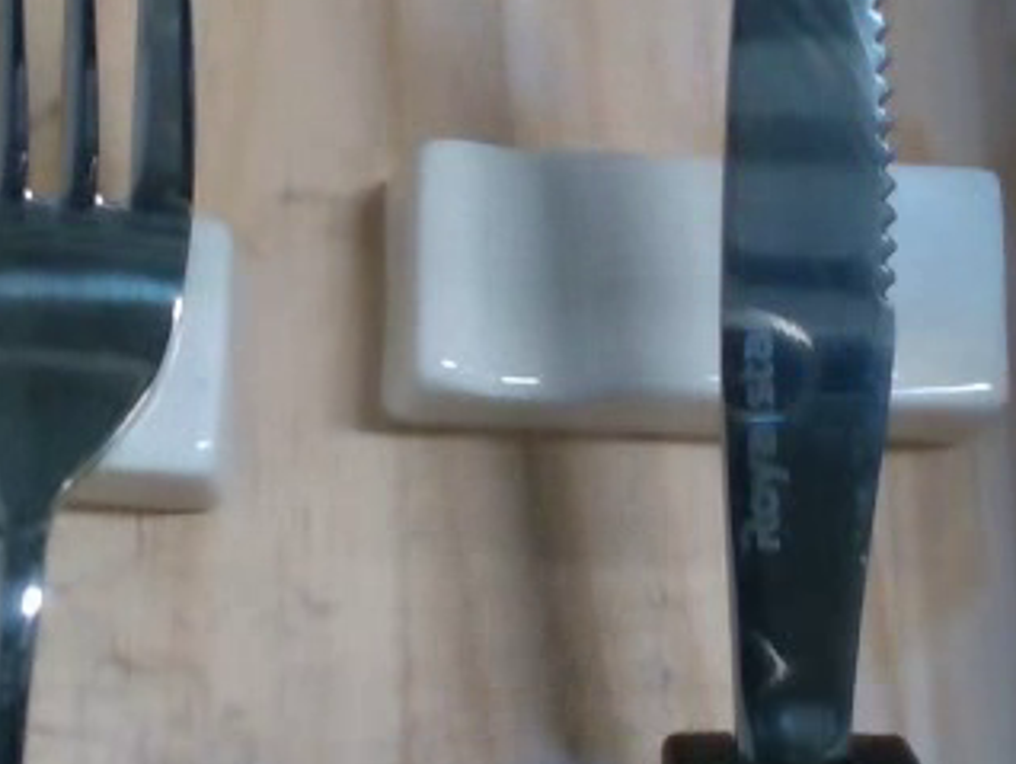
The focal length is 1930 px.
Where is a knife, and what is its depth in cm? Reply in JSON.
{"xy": [809, 161], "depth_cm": 17.0}
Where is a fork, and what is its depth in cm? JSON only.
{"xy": [36, 308], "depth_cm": 21.1}
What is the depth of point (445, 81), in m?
0.247
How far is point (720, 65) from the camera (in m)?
0.253
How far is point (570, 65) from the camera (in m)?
0.250
